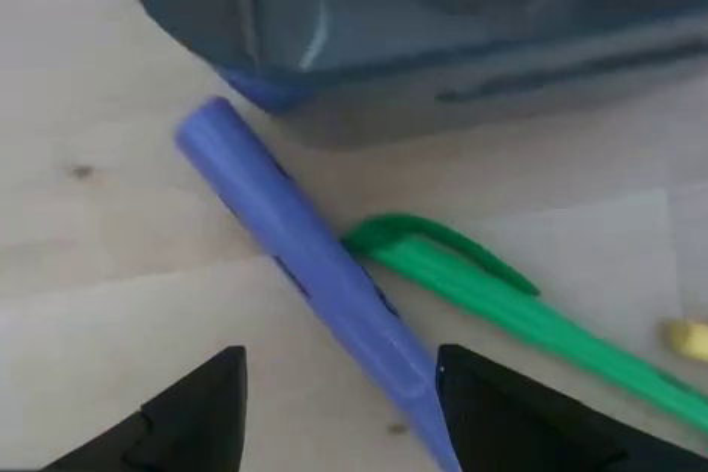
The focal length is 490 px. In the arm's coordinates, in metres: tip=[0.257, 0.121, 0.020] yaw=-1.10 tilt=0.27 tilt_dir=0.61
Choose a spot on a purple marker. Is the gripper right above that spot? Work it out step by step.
Purple marker: at (312, 273)
Going straight down, the gripper lands at: (333, 337)
Error right in the picture: about -0.006 m
Error up in the picture: about 0.019 m
Picture right, in the arm's axes = (cos(yaw), sin(yaw)) = (cos(-1.10), sin(-1.10)) = (0.454, -0.891)
Picture up, in the arm's axes = (-sin(yaw), cos(yaw)) = (0.891, 0.454)
Move = error right * picture right + error up * picture up = -0.006 * (0.454, -0.891) + 0.019 * (0.891, 0.454) = (0.014, 0.014) m
Goal = tip + move = (0.257, 0.121) + (0.014, 0.014) = (0.271, 0.135) m
Distance to move = sqrt(0.014^2 + 0.014^2) = 0.01980 m
Lined up (within 0.02 m)? 0.01980 < 0.02, so yes
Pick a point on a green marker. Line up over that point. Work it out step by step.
Green marker: at (531, 316)
Going straight down, the gripper lands at: (333, 337)
Error right in the picture: about 0.056 m
Error up in the picture: about 0.006 m
Picture right, in the arm's axes = (cos(yaw), sin(yaw)) = (cos(-1.10), sin(-1.10)) = (0.454, -0.891)
Picture up, in the arm's axes = (-sin(yaw), cos(yaw)) = (0.891, 0.454)
Move = error right * picture right + error up * picture up = 0.056 * (0.454, -0.891) + 0.006 * (0.891, 0.454) = (0.031, -0.047) m
Goal = tip + move = (0.257, 0.121) + (0.031, -0.047) = (0.288, 0.074) m
Distance to move = sqrt(0.031^2 + (-0.047)^2) = 0.056 m
Lined up already (within 0.02 m)? 0.056 >= 0.02, so no
